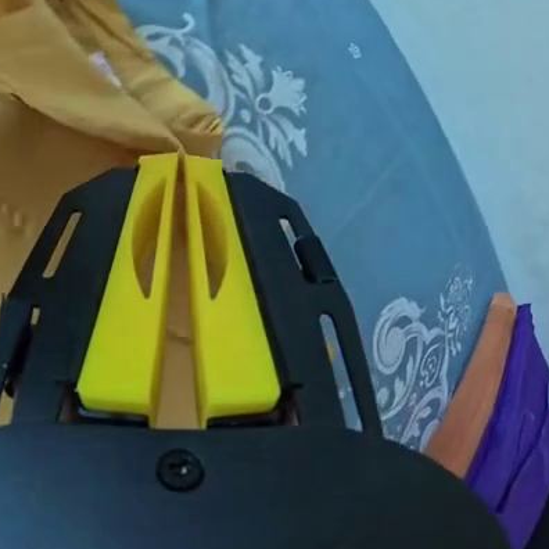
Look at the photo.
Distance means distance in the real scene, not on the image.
how far apart the spot at pixel (413, 347) and the spot at pixel (373, 239)
19.4cm

Which is more close to camera, the spot at pixel (239, 75) or the spot at pixel (436, 234)?
the spot at pixel (239, 75)

Tell me how far it is between the spot at pixel (282, 22) and the spot at pixel (338, 146).
21.7cm

